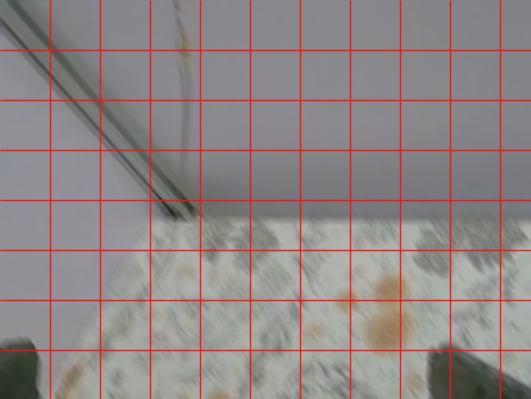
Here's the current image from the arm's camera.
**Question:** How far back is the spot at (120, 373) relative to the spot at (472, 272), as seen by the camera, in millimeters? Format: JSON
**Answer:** {"estimate_mm": 130}

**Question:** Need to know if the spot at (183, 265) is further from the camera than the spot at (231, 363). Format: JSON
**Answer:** {"estimate": true}

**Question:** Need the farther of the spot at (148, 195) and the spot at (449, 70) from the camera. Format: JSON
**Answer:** {"estimate": "spot at (148, 195)"}

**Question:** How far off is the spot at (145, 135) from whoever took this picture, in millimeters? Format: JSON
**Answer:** {"estimate_mm": 769}

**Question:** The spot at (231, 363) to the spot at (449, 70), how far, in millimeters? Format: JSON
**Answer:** {"estimate_mm": 301}

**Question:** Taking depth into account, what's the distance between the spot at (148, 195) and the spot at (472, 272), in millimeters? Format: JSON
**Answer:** {"estimate_mm": 417}

